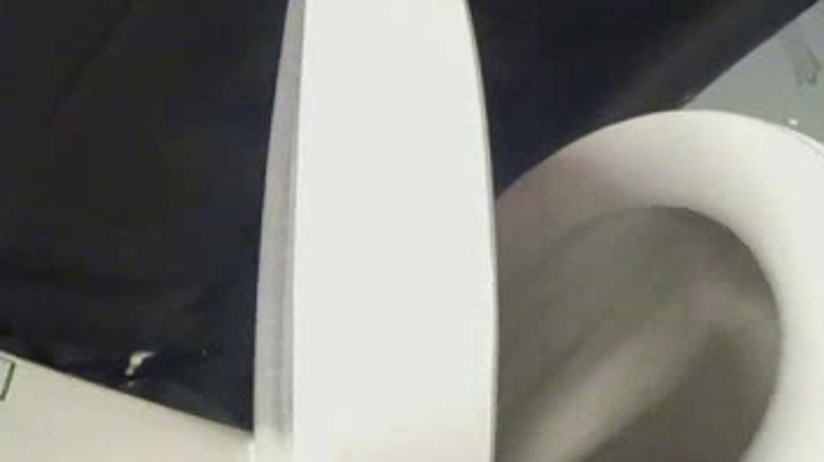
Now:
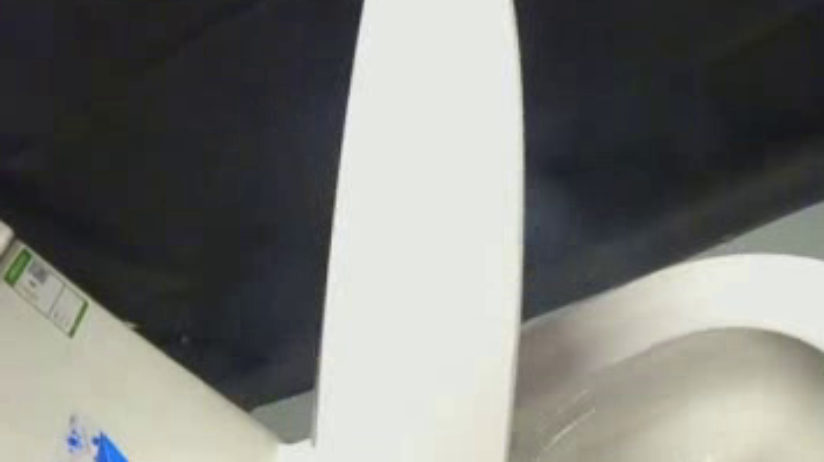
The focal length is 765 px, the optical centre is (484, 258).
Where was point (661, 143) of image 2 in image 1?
[591, 27]
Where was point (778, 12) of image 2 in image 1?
out of view
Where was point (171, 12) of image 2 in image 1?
[52, 51]
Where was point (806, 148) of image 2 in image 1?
out of view
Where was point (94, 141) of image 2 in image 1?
[41, 189]
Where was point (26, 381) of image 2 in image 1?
out of view
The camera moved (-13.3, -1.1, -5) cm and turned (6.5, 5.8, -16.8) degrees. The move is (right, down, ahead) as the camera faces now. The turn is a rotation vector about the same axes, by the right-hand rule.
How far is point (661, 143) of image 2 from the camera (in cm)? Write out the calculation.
Same point in image 1: (591, 27)
Lens distortion: too large to triangulate
Depth by eye ~ 107.9 cm
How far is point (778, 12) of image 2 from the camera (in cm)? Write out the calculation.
Same point in image 1: out of view, so can't triangulate
Depth by eye ~ 93.9 cm
